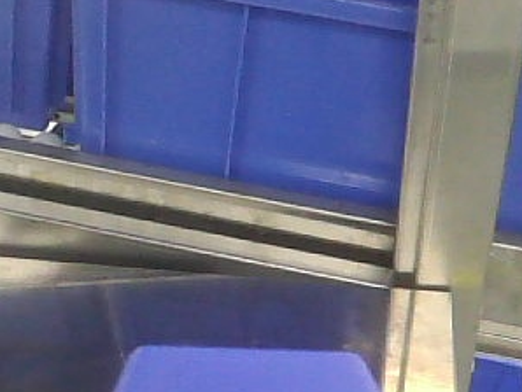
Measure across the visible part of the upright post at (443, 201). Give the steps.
Real span ≈ 6.5 cm
Edge pixels: (400, 196), (497, 209)
Apparent span = √((497 − 400)² + (209 − 196)²) = 98 px
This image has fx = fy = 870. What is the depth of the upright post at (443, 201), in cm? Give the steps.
Depth = focal length × real span ÷ apparent span = 870 × 6.5 ÷ 98 = 57.7 cm
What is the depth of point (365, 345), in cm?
55.6
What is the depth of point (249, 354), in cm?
14.4
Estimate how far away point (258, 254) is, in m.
0.644
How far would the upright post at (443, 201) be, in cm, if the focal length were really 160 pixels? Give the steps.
Depth = focal length × real span ÷ apparent span = 160 × 6.5 ÷ 98 = 10.6 cm
